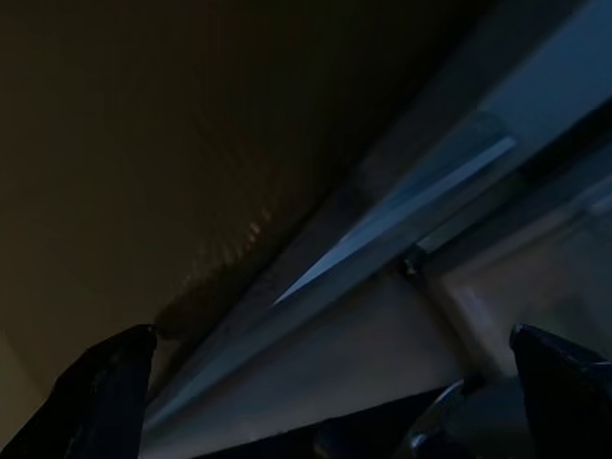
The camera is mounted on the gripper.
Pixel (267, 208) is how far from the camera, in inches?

3.9 inches

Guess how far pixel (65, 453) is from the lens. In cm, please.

7.1 centimeters

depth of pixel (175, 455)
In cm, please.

63.3 centimeters

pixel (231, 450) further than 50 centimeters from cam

Yes

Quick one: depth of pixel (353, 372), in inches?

30.2 inches

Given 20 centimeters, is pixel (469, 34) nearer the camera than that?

Yes

